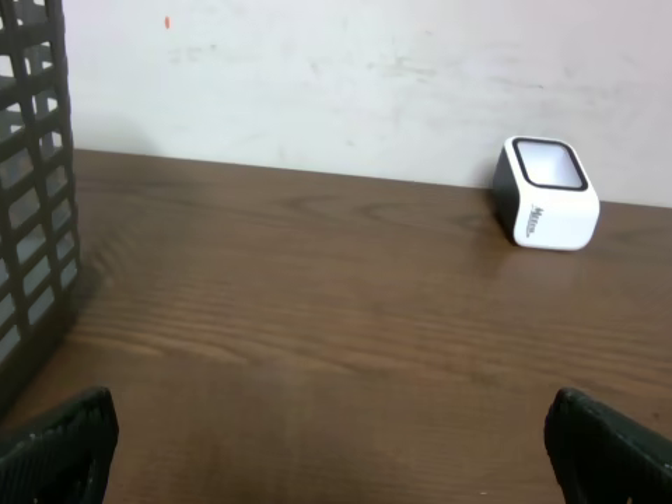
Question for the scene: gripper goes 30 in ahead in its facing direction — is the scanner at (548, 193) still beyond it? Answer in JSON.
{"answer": false}
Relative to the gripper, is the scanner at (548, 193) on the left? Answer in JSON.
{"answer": false}
